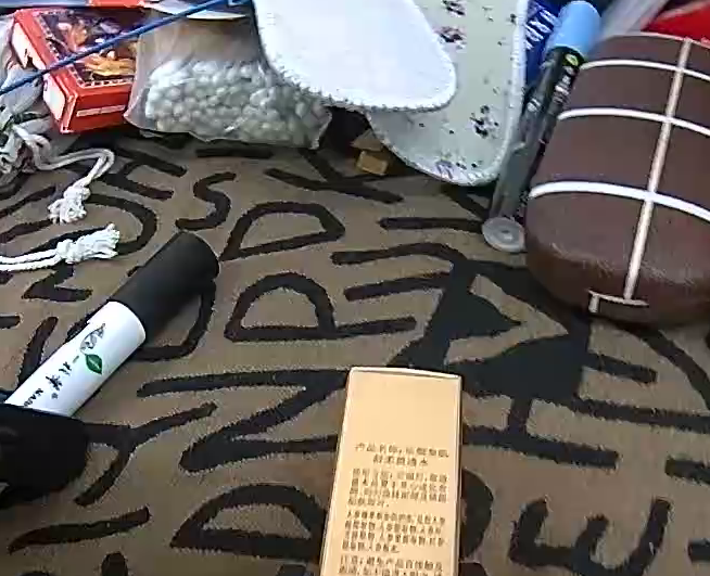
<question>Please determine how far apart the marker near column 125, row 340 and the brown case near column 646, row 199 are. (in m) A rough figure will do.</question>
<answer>Measured in 3D, the distance from the marker near column 125, row 340 to the brown case near column 646, row 199 is 0.15 m.</answer>
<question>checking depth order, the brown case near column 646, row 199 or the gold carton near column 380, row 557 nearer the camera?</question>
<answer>Between the gold carton near column 380, row 557 and the brown case near column 646, row 199, the nearer to the camera turns out to be the gold carton.</answer>
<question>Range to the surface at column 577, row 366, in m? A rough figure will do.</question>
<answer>Looking through the camera, the surface at column 577, row 366 is about 0.21 m away.</answer>
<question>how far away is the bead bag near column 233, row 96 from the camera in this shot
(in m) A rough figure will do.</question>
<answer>The camera is separated from the bead bag near column 233, row 96 by 0.29 m.</answer>
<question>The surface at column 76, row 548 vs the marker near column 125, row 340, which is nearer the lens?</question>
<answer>The nearer to the camera, of the surface at column 76, row 548 and the marker near column 125, row 340, is the surface at column 76, row 548.</answer>
